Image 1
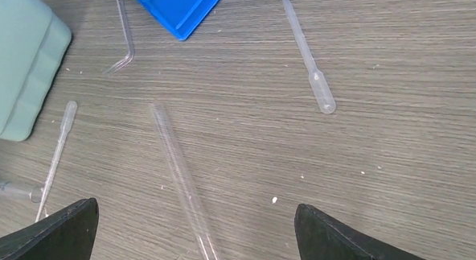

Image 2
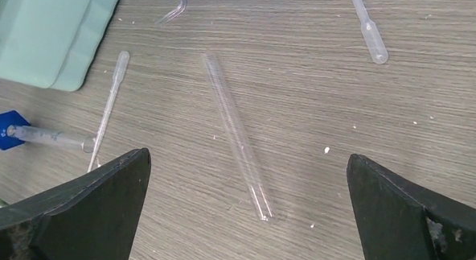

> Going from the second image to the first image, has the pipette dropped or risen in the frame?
dropped
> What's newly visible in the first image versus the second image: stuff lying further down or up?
up
